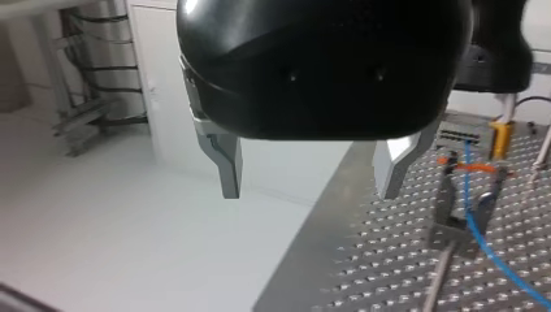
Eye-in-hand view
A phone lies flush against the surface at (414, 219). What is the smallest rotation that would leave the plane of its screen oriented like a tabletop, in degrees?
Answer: around 0°
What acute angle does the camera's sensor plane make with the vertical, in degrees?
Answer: around 28°
